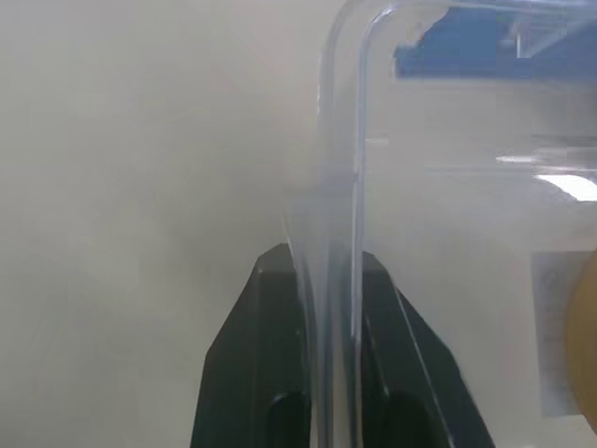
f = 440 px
measured depth of the surface at (x=277, y=256) - 3.3 inches
measured depth of the surface at (x=451, y=372) - 2.6 inches
measured depth of the surface at (x=388, y=292) - 3.0 inches
measured depth of the surface at (x=369, y=366) - 2.6 inches
measured depth of the surface at (x=208, y=402) - 2.4 inches
